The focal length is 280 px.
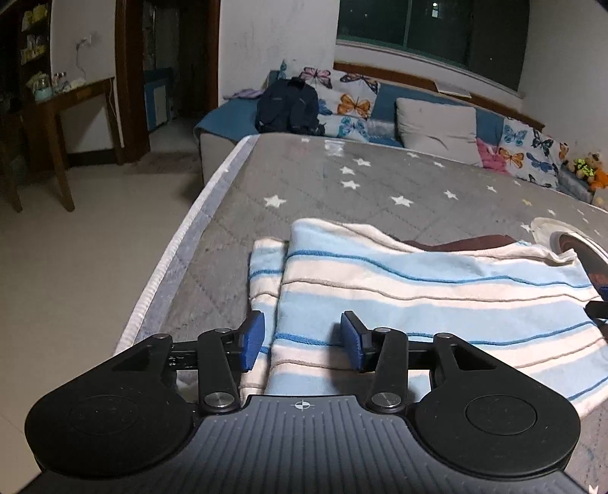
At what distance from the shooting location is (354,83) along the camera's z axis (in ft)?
4.794

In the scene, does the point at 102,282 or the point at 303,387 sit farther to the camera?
the point at 102,282

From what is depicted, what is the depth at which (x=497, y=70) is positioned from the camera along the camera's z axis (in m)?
1.939

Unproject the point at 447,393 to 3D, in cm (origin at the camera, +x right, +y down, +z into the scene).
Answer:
(3.7, 3.7, 5.9)

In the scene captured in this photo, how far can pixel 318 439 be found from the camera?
0.049 m

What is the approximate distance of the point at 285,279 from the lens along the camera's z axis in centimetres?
17.9

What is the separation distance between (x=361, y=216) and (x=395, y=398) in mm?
274

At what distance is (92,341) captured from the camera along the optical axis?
814 mm

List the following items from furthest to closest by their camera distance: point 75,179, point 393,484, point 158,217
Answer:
1. point 75,179
2. point 158,217
3. point 393,484

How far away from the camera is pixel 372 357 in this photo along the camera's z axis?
97 mm

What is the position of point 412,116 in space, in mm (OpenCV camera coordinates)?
(689, -839, 1545)

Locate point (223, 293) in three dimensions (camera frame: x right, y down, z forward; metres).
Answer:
(-0.058, 0.031, 0.200)

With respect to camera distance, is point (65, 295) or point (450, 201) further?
point (65, 295)

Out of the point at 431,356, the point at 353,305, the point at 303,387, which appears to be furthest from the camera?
the point at 353,305

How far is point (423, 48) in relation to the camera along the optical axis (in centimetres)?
197.0

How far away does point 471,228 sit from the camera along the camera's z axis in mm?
327

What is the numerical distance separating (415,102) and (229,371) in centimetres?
189.7

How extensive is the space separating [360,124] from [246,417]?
5.692 ft

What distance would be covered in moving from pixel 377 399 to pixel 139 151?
101.80 inches

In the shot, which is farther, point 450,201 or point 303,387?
point 450,201

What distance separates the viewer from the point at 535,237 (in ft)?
1.085

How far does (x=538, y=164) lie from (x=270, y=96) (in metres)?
1.912

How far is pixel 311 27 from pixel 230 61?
0.592 metres
